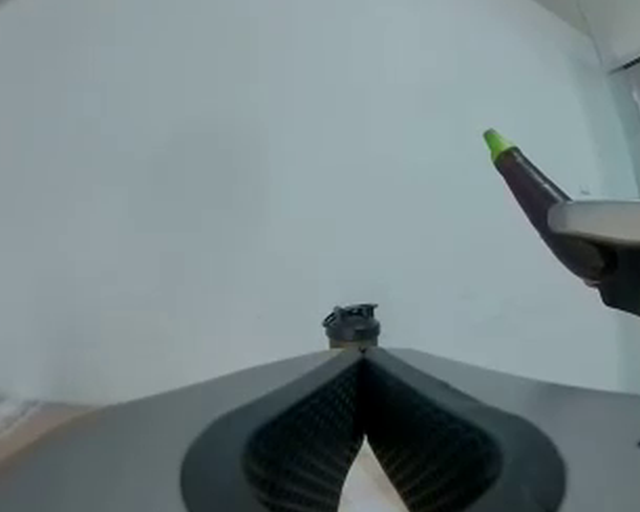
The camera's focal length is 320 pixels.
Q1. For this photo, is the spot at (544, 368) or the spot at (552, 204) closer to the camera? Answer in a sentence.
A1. Of the two, the spot at (544, 368) and the spot at (552, 204), the one nearest the camera is the spot at (552, 204).

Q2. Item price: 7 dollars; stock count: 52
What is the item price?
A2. 7 dollars.

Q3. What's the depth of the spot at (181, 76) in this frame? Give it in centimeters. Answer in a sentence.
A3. From the lens, the spot at (181, 76) is about 65.0 centimeters away.

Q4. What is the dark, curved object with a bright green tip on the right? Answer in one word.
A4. Eggplant.

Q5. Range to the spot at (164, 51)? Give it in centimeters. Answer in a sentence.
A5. The estimated depth of the spot at (164, 51) from the camera is 63.7 centimeters.

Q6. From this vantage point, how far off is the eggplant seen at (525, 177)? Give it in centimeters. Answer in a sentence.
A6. The eggplant seen at (525, 177) has a depth from the camera of 22.1 centimeters.

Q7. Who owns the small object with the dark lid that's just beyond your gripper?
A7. I can't tell from the photo who owns it.

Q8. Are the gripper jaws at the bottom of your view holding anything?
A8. No, I can't see anything held between those jaws.

